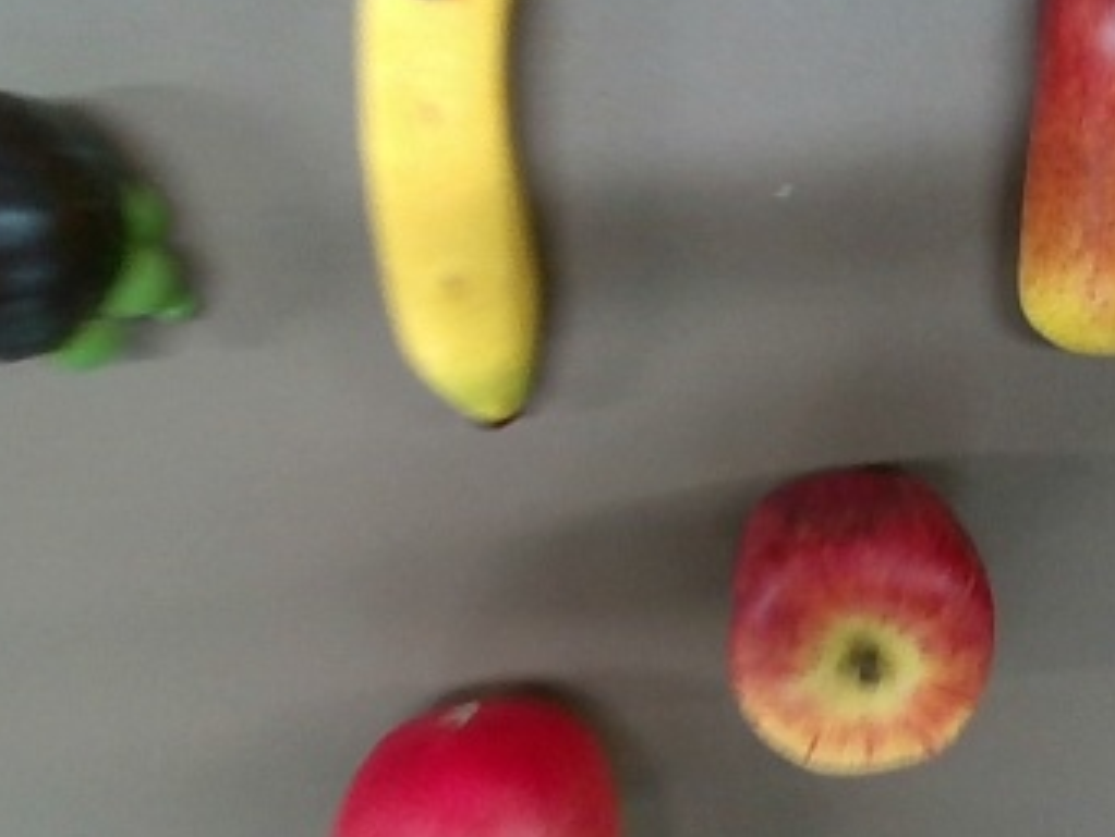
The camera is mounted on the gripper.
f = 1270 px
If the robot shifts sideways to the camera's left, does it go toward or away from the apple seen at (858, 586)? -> away from
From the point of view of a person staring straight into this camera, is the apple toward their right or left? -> left
